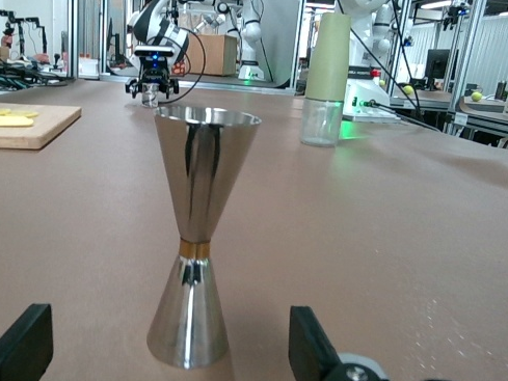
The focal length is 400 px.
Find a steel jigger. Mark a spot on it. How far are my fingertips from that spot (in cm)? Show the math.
Where the fingertips would meet: at (172, 313), depth ≈ 16.4 cm
Steel jigger: at (196, 230), depth ≈ 18.6 cm
Forward = object depth − fingertip depth = 18.6 − 16.4 = 2.2 cm
Right of the fingertips ≈ 1.0 cm
Down from the fingertips ≈ -3.0 cm
Distance = √(forward² + right² + down²) = √(2.2² + 1.0² + (-3.0)²) = 3.9 cm
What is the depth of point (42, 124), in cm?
64.6
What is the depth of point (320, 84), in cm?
72.1
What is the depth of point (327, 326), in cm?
22.2
